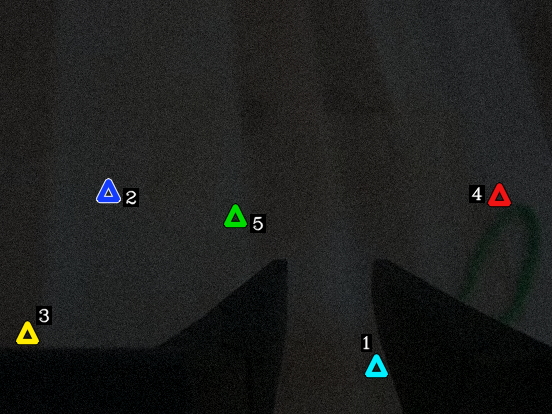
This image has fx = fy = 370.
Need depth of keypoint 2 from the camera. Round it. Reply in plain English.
Estimated at 17 centimetres.

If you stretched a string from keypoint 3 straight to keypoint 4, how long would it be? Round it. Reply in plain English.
23 centimetres or so.

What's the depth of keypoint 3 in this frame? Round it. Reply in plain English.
Roughly 15 centimetres from the viewpoint.

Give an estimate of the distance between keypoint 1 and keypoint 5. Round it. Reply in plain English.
Somewhere around 9 centimetres.

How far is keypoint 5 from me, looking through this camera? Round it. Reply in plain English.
Keypoint 5 sits about 18 centimetres away.

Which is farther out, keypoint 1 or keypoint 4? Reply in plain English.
Keypoint 4 is farther.

